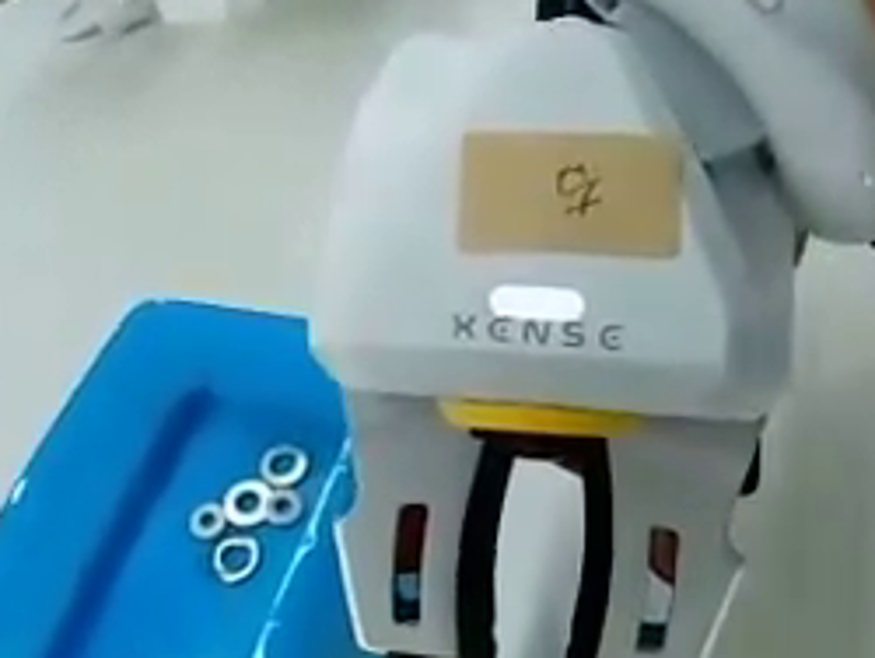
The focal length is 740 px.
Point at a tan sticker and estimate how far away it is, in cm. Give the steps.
Pixel: (596, 194)
Edges: (460, 196), (680, 196)
Apparent span = 680 − 460 = 220 px
Physical span ≈ 2.5 cm
Distance = focal length × physical span / apparent span = 740 × 2.5 / 220 = 8.4 cm
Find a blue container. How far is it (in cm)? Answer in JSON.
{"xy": [92, 628], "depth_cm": 23.7}
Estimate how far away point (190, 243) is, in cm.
37.0
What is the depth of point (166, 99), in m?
0.48
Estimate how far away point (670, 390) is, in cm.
8.4
